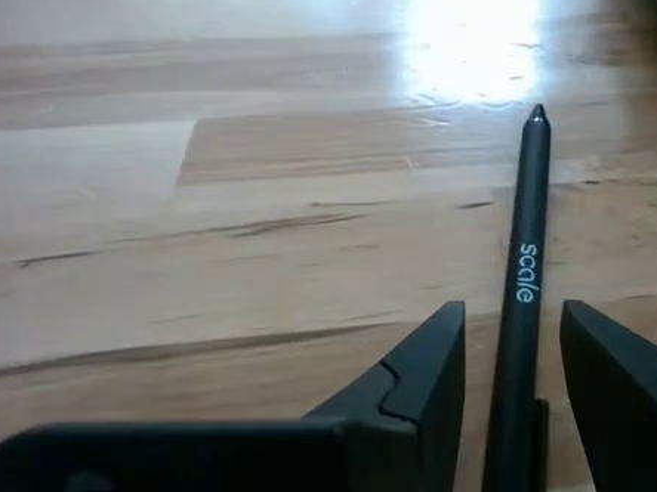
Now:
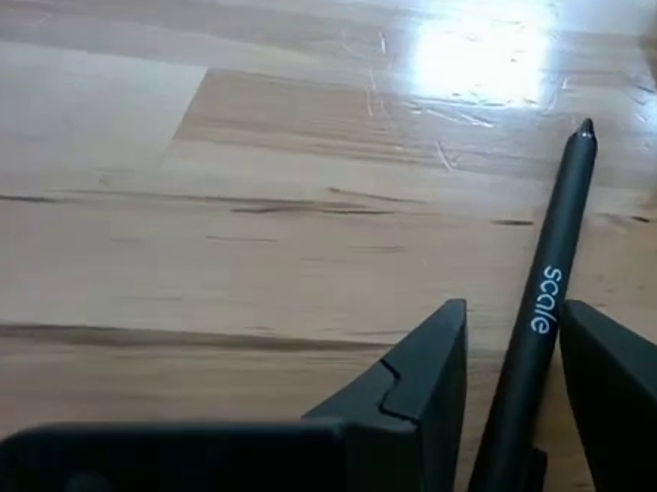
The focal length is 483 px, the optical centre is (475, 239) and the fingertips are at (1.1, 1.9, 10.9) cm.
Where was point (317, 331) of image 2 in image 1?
[317, 323]
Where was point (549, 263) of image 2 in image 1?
[524, 240]
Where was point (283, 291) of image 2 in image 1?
[283, 295]
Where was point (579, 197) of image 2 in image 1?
[541, 176]
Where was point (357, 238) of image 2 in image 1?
[341, 241]
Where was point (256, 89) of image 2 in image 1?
[240, 130]
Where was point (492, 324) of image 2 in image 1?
[477, 293]
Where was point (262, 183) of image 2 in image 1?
[252, 210]
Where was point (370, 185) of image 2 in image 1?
[346, 194]
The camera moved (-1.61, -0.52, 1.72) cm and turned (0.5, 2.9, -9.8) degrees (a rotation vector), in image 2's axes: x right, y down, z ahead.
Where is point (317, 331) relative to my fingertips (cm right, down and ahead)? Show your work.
Match in image 1: (317, 323)
Lens distortion: small
Without the rotation = (317, 323) rotated by (-0.5, -2.9, 9.8) degrees = (277, 298)
Disparity in x = 277 − 317 = -40 px
Pixels from centre = 277 − 475 = -198 px
Depth = (focal length × move right − pixels from centre × move ahead) ÷ disparity = (483 × (-1.61) − (-198) × 1.72) ÷ (-40) = (-777.63 − (-340.56)) ÷ (-40) = -437.07 ÷ (-40) = 10.9 cm
Right of the camera = (x − centre x) × depth ÷ focal length = (317 − 475) × 10.9 ÷ 483 = -3.6 cm
Down from the camera = (y − centre y) × depth ÷ focal length = (331 − 239) × 10.9 ÷ 483 = 2.1 cm
From the fingertips = (right, down, depth) − fingertips = (-3.6, 2.1, 10.9) − (1.1, 1.9, 10.9) = (-4.7, 0.2, 0.0) cm
Between the fingers? maybe
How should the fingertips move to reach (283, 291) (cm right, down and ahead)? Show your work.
Match in image 1: (283, 295)
Lens distortion: small
Without the rotation = (283, 295) rotated by (-0.5, -2.9, 9.8) degrees = (247, 264)
Disparity in x = 247 − 283 = -36 px
Pixels from centre = 247 − 475 = -228 px
Depth = (focal length × move right − pixels from centre × move ahead) ÷ disparity = (483 × (-1.61) − (-228) × 1.72) ÷ (-36) = (-777.63 − (-392.16)) ÷ (-36) = -385.47 ÷ (-36) = 10.7 cm
Right of the camera = (x − centre x) × depth ÷ focal length = (283 − 475) × 10.7 ÷ 483 = -4.3 cm
Down from the camera = (y − centre y) × depth ÷ focal length = (291 − 239) × 10.7 ÷ 483 = 1.2 cm
From the fingertips = (right, down, depth) − fingertips = (-4.3, 1.2, 10.7) − (1.1, 1.9, 10.9) = (-5.4, -0.7, -0.2) cm
Between the fingers? no
